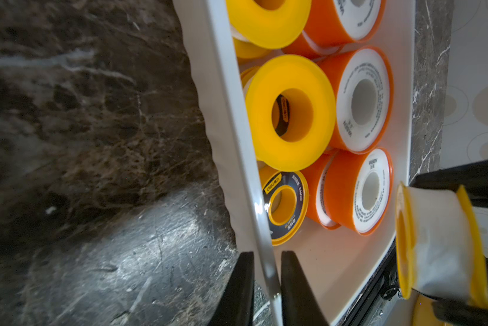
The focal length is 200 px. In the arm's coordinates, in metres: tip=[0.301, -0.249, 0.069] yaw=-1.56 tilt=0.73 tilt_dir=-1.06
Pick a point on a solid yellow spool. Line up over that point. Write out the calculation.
Solid yellow spool: at (289, 76)
Where the gripper would land: (266, 260)
Error right in the picture ≈ 0.023 m
Error up in the picture ≈ 0.084 m
Picture right, in the arm's axes = (cos(yaw), sin(yaw)) = (cos(-1.56), sin(-1.56)) = (0.011, -1.000)
Picture up, in the arm's axes = (-sin(yaw), cos(yaw)) = (1.000, 0.011)
Move = error right × picture right + error up × picture up = 0.023 × (0.011, -1.000) + 0.084 × (1.000, 0.011) = (0.084, -0.022) m
Goal = tip + move = (0.301, -0.249) + (0.084, -0.022) = (0.385, -0.271) m
Distance to move = √(0.084² + (-0.022)²) = 0.087 m
Lined up before moving (within 0.02 m)? 0.087 ≥ 0.02, so no
